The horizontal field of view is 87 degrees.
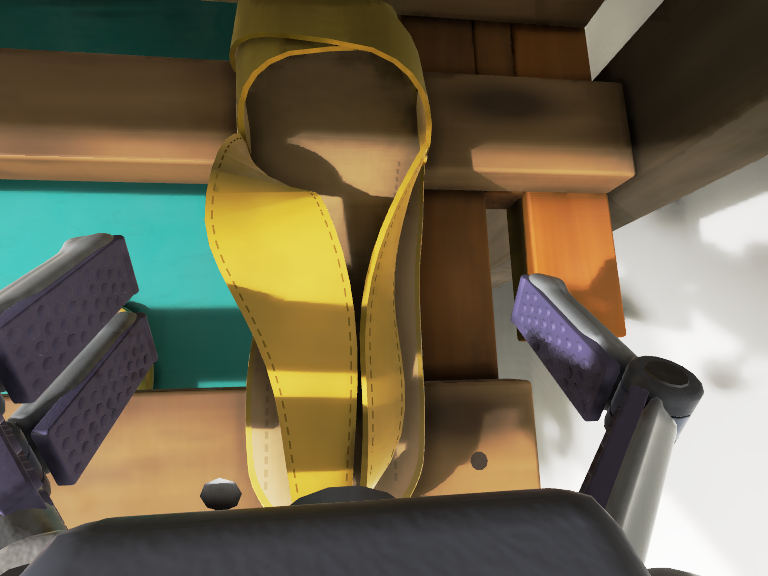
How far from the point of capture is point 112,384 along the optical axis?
0.109 metres

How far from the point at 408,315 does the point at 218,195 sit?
7.4cm

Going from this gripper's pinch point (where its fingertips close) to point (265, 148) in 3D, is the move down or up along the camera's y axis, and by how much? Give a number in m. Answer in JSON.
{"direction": "up", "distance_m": 0.060}

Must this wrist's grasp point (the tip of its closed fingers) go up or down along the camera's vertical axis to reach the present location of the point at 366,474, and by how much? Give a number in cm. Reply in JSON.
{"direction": "down", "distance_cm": 4.9}

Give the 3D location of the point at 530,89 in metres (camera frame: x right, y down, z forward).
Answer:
(0.070, -0.094, 0.191)

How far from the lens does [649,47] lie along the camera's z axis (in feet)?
0.600

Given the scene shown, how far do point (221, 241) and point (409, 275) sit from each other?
0.067 m

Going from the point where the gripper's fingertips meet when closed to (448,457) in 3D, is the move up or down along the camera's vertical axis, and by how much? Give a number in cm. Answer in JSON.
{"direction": "down", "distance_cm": 6.2}

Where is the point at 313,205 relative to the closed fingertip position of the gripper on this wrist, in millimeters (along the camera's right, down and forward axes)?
(-7, -29, -8)

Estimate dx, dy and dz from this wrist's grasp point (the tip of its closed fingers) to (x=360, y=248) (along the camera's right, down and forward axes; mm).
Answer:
(6, -18, 19)

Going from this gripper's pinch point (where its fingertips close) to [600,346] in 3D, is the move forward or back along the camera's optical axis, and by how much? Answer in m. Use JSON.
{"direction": "back", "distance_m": 0.032}

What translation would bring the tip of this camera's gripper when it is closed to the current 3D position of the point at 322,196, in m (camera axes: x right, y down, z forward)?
(-0.009, -0.039, 0.025)

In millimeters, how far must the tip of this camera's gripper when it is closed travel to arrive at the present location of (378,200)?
49

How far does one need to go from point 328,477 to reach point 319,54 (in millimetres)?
166

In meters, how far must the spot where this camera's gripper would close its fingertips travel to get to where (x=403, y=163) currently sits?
0.069

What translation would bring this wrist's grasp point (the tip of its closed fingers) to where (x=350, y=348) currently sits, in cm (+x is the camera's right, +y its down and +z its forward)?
(0.5, 1.5, -1.1)

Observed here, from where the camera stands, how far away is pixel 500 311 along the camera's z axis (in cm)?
101.4

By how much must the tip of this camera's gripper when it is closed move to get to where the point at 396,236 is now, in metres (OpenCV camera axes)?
(0.019, -0.022, 0.012)

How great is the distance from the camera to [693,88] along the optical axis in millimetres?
160

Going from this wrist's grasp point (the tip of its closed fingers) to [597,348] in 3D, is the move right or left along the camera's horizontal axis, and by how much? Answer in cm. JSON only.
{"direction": "right", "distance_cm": 6.8}
